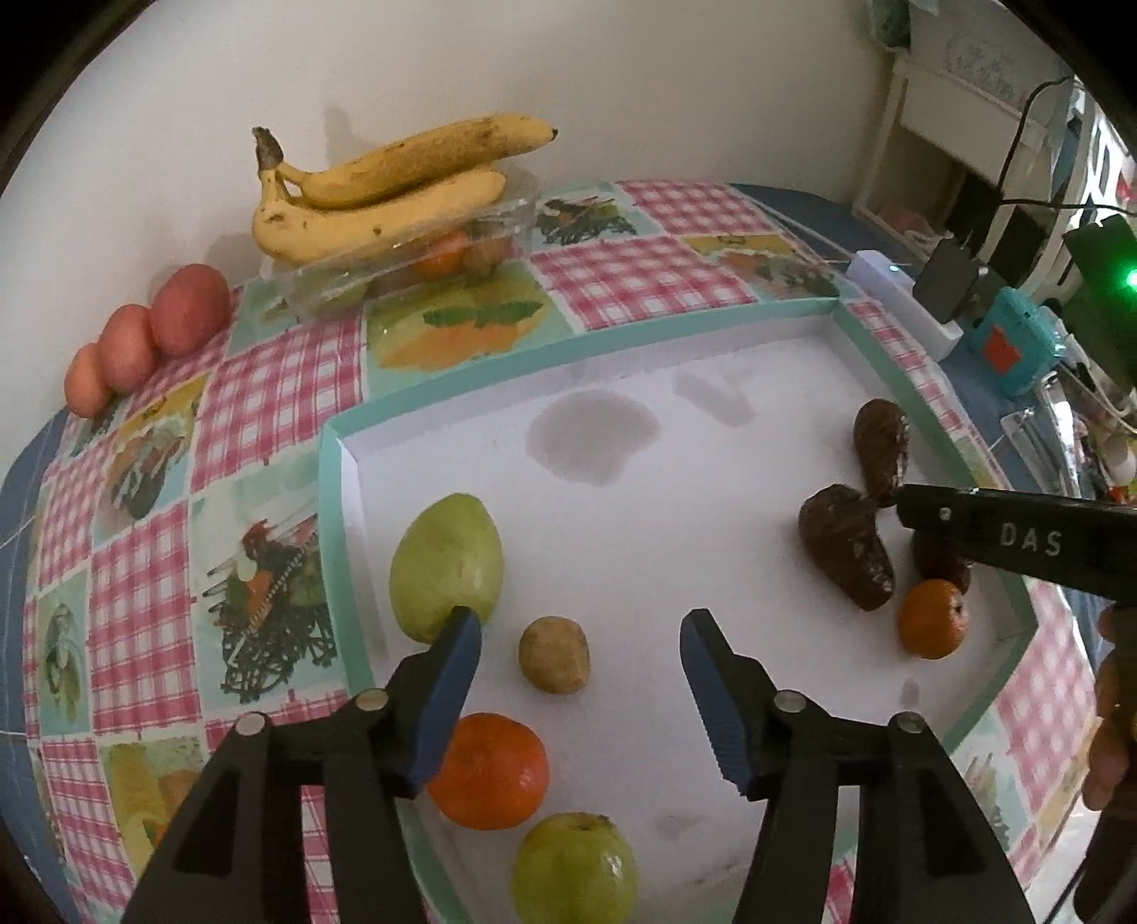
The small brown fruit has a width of 2.4cm.
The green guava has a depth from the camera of 13.0cm.
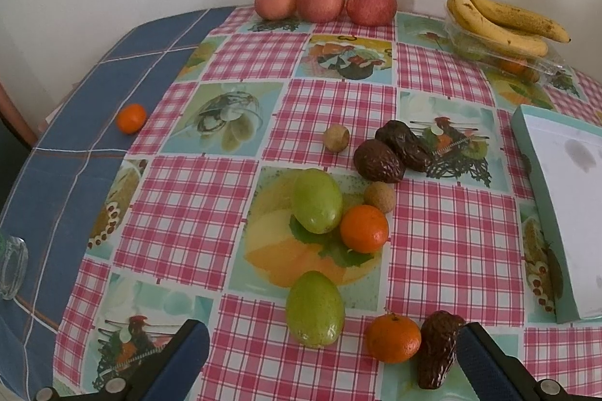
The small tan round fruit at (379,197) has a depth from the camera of 22.6cm.
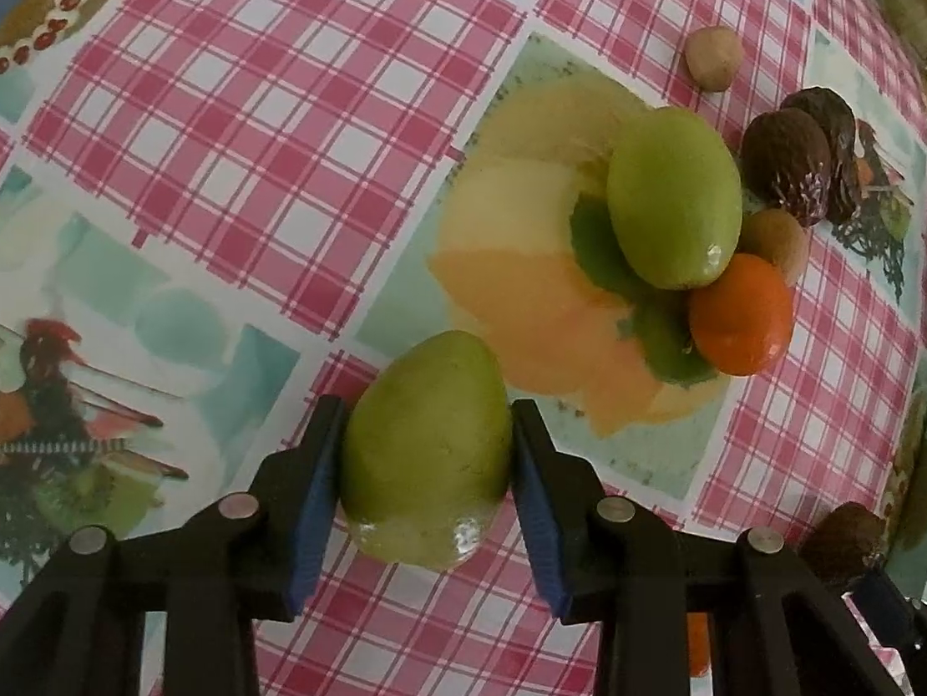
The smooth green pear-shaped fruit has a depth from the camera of 9.4cm.
